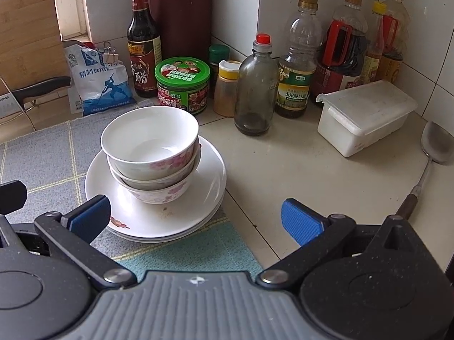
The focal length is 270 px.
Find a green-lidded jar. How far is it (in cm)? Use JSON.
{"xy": [183, 78], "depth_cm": 46.1}
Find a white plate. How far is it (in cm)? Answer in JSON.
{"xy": [147, 220], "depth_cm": 30.9}
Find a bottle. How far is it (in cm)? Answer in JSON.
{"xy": [143, 36], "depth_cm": 47.8}
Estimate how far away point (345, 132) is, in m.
0.387
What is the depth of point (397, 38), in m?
0.461
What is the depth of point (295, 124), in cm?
48.2
